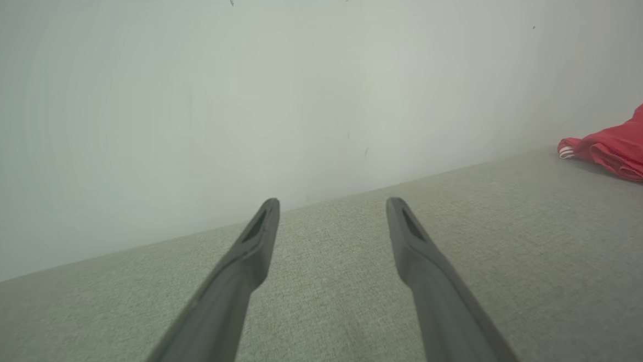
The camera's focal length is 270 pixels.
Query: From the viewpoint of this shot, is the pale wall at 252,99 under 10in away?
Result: no
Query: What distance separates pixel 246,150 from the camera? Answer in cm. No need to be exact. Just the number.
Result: 42
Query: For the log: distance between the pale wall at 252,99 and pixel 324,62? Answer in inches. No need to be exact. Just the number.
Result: 5
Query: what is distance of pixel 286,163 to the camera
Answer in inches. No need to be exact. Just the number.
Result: 17
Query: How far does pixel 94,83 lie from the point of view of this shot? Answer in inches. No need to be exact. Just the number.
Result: 14
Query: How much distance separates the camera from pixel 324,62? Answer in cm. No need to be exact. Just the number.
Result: 40
